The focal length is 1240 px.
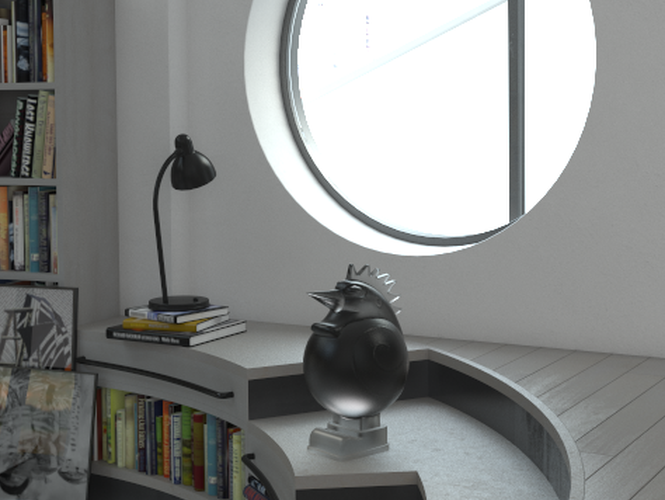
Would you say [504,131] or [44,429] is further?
[504,131]

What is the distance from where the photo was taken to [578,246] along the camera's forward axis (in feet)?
14.3

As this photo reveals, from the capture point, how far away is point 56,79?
15.9ft

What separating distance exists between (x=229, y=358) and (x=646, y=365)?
1.40 metres

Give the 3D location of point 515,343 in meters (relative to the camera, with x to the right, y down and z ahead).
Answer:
(0.66, 0.33, 4.51)

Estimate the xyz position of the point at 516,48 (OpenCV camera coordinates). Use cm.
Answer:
(329, -359, 2193)

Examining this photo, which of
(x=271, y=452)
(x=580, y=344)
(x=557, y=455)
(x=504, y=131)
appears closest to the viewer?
(x=557, y=455)

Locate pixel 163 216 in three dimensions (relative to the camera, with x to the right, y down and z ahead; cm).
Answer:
(-69, -14, 509)

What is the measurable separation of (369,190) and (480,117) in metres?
2.69

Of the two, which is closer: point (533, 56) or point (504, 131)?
point (504, 131)

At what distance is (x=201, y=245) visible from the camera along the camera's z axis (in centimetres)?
517

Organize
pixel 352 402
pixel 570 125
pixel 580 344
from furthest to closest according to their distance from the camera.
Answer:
pixel 570 125 → pixel 580 344 → pixel 352 402

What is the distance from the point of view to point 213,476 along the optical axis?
14.8ft

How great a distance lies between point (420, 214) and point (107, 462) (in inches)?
801

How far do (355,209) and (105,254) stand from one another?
41.1 inches

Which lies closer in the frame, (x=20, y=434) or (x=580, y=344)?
(x=580, y=344)

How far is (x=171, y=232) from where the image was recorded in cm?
508

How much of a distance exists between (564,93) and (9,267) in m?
37.3

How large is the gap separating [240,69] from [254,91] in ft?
0.37

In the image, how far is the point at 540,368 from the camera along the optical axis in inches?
161

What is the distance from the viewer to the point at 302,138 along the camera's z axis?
5184 mm

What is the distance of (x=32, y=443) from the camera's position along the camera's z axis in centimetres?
491

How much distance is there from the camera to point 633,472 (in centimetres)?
293
